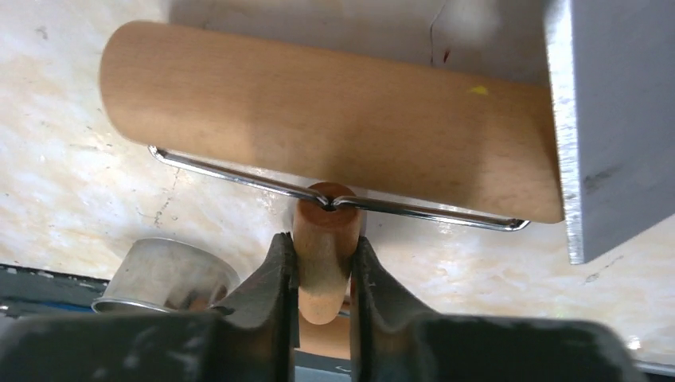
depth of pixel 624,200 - 7.2 cm
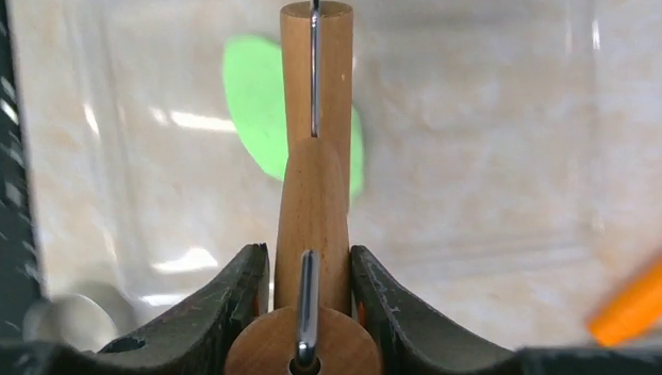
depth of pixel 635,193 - 36.7 cm
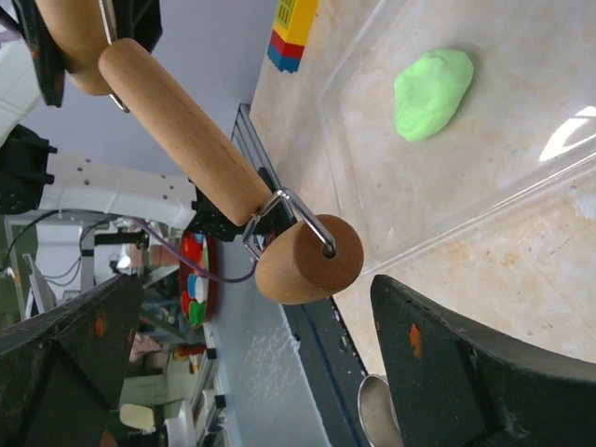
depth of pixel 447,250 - 34.1 cm
